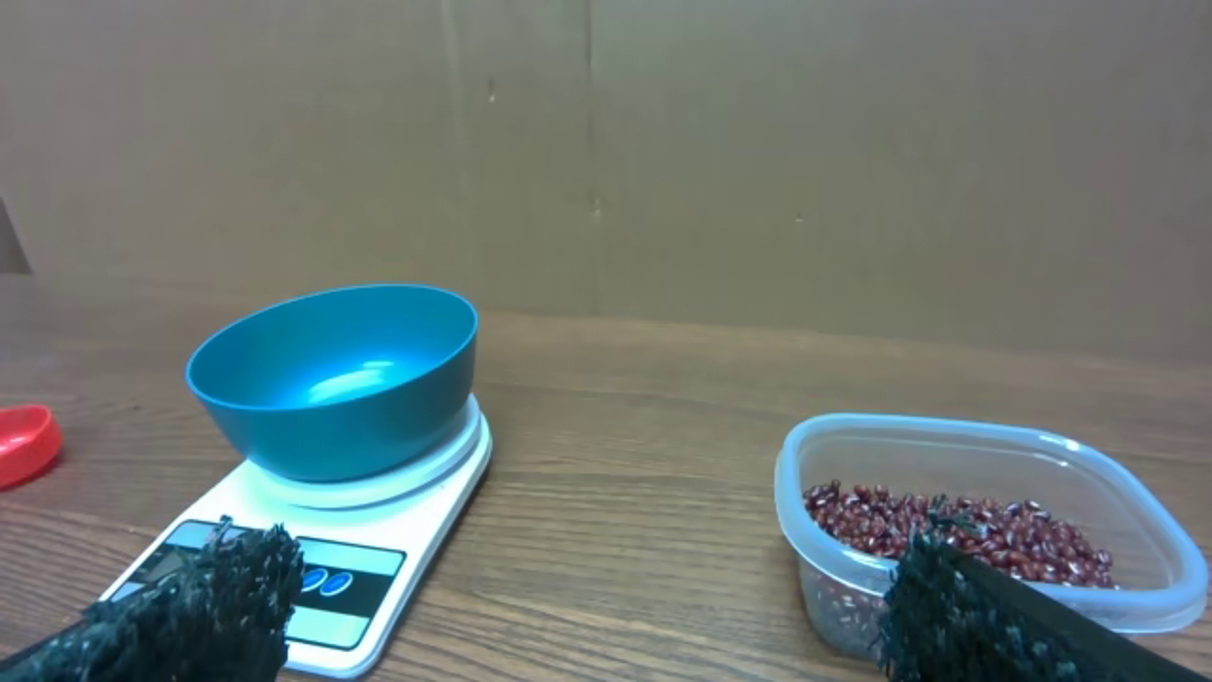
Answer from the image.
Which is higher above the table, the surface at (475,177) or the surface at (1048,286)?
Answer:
surface at (475,177)
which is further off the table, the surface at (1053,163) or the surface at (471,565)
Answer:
surface at (1053,163)
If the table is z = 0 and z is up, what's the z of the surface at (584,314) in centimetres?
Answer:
0.0
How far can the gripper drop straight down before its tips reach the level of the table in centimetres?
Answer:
18.6
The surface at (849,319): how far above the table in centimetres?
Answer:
1.6
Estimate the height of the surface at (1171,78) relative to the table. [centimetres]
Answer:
22.6
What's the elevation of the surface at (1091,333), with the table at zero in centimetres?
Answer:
1.8
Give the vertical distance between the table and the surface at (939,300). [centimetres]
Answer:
4.1
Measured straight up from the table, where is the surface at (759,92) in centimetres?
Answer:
22.0
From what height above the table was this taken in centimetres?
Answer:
25.8
